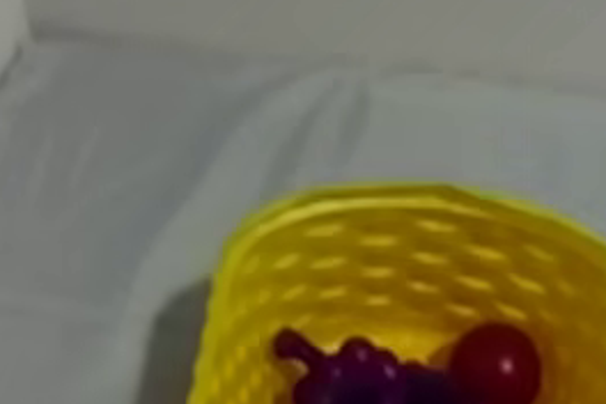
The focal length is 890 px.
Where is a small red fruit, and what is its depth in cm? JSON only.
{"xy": [494, 368], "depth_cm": 45.0}
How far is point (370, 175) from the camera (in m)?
0.595
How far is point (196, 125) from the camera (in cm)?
62.0
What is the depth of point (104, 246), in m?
0.549
